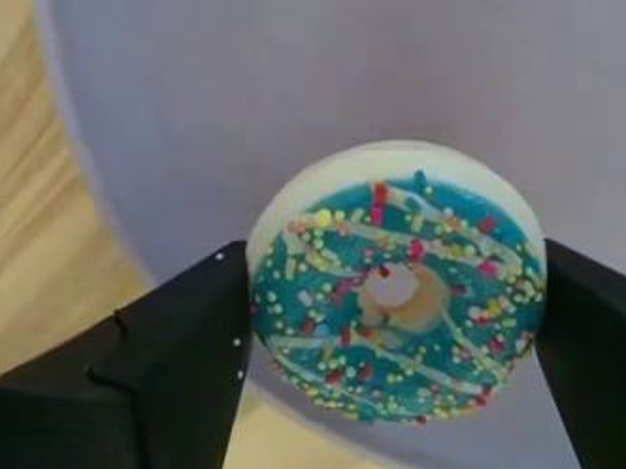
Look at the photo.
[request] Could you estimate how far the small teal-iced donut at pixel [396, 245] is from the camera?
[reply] About 8.8 cm
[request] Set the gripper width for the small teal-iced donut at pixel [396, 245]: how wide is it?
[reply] About 4.3 cm
